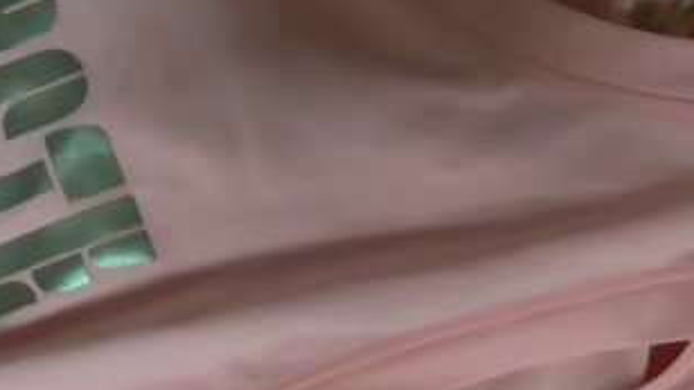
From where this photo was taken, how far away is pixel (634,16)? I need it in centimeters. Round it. Depth: 19 cm.
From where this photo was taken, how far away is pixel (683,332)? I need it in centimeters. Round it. Depth: 19 cm.
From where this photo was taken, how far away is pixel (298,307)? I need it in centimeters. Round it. Depth: 20 cm.
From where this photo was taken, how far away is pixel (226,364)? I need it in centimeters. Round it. Depth: 20 cm.
